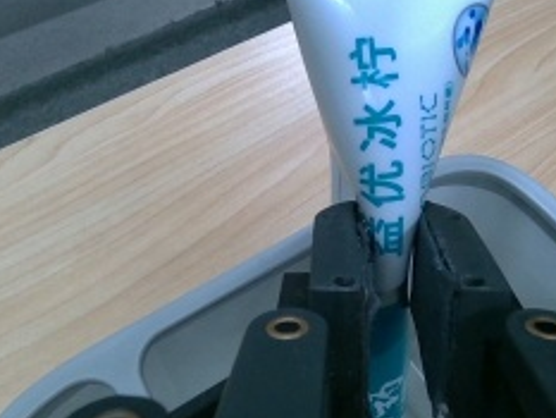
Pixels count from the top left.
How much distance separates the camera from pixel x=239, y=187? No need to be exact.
approximately 11 inches

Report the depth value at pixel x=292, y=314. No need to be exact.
approximately 3 inches

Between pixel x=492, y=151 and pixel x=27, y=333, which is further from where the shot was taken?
pixel x=492, y=151

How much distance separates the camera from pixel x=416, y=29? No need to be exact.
approximately 3 inches

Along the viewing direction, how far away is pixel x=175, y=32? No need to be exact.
approximately 52 inches

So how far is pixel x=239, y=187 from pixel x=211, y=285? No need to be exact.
approximately 6 inches

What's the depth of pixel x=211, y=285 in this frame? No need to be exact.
approximately 5 inches

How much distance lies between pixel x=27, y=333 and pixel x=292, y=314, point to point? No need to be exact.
approximately 8 inches

